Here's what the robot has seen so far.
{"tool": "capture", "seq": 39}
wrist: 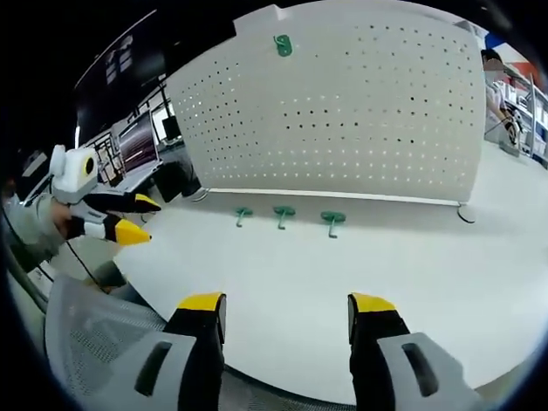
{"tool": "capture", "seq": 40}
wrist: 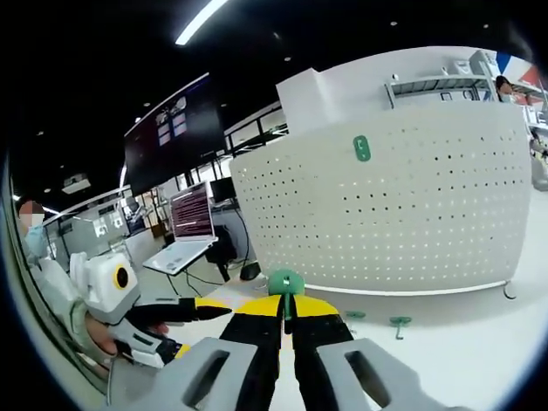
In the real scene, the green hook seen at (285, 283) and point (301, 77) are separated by 315.4 centimeters, point to point.
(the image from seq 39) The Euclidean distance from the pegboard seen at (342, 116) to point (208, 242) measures 34.3 centimeters.
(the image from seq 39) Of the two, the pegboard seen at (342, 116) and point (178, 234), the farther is point (178, 234).
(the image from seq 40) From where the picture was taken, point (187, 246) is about 73.7 centimeters away.
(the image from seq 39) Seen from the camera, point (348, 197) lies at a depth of 36.2 centimeters.
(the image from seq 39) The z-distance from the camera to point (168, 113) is 422.8 centimeters.
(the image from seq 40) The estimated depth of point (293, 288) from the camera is 11.9 centimeters.
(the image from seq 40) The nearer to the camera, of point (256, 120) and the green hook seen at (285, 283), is the green hook seen at (285, 283).
